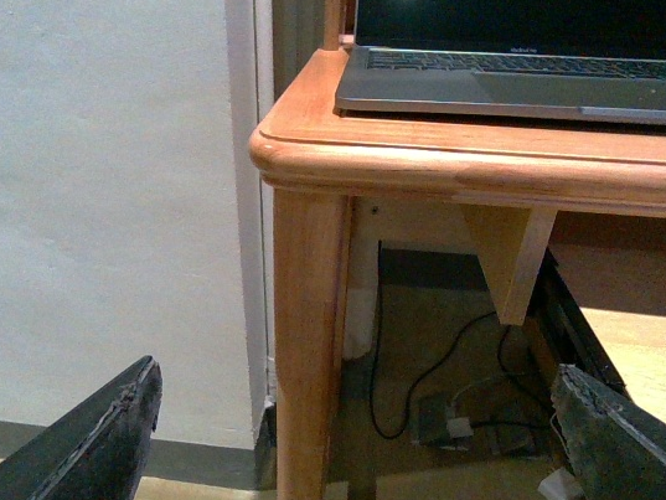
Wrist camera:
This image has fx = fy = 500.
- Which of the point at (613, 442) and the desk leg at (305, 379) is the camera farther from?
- The desk leg at (305, 379) is farther.
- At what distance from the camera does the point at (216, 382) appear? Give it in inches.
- 30.4 inches, roughly.
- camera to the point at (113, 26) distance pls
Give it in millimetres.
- The depth is 518 millimetres.
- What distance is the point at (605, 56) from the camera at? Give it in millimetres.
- Maybe 471 millimetres.
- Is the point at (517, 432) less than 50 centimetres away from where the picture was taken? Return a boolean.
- false
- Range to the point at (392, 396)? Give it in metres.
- Close to 1.156 metres.
